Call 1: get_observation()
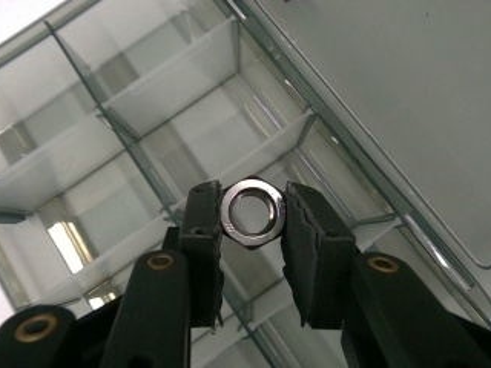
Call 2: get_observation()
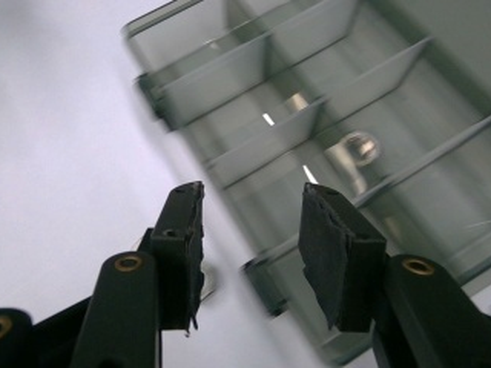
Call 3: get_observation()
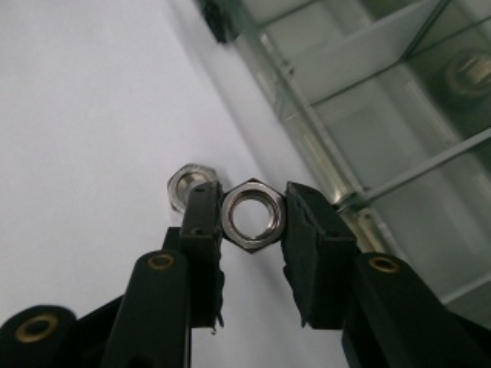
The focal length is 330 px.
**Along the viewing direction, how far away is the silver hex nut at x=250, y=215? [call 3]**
0.130m

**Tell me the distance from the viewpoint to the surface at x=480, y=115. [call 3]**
0.148m

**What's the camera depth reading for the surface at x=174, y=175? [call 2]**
0.195m

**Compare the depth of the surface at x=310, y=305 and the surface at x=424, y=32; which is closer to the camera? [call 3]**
The surface at x=310, y=305

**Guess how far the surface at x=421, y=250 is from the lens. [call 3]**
0.136m

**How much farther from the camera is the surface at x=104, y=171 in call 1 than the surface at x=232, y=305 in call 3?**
0.027m

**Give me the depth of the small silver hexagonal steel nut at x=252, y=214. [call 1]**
0.142m

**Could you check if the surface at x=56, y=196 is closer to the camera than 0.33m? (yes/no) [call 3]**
Yes

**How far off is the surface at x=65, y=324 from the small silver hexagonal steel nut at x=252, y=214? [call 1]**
0.095m

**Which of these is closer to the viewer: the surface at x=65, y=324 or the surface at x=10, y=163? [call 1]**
The surface at x=65, y=324

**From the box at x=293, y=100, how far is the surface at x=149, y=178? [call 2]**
0.100m

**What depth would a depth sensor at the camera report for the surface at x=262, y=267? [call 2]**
0.141m

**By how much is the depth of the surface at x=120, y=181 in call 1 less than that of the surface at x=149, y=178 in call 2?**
0.037m

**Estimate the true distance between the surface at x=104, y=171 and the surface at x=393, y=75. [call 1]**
0.144m

